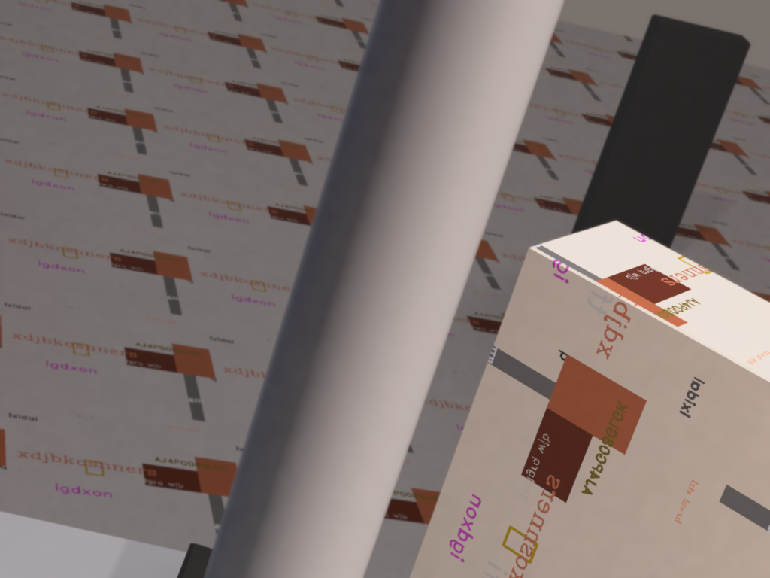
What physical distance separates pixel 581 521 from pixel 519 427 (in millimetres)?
38

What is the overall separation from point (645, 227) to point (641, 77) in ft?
1.059

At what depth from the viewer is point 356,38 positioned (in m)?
4.475

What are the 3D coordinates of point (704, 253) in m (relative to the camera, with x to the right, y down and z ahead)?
(0.677, -0.076, 3.816)

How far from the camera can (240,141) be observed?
3.598 m

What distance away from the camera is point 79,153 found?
3.302 m

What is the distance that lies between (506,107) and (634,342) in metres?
0.411

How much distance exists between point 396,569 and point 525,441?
5.842 feet

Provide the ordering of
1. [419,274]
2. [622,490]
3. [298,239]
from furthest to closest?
[298,239], [622,490], [419,274]

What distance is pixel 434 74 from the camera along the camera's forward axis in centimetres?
18.0

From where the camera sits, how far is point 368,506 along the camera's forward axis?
20.3 centimetres

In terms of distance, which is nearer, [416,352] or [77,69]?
[416,352]

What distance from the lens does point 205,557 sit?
27.11 inches

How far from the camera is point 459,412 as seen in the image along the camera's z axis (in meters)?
2.827

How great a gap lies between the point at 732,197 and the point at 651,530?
370.3 cm

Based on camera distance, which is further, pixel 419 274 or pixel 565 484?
pixel 565 484

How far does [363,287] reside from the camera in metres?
0.189

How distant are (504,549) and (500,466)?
0.030 metres

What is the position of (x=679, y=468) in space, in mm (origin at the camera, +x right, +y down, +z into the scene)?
(96, 58, 585)

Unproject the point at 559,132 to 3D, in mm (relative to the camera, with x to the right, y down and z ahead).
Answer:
(415, -372, 4275)

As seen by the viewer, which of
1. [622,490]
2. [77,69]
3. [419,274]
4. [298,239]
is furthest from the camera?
[77,69]

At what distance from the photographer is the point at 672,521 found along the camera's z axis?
590 mm

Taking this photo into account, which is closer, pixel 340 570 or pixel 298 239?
pixel 340 570
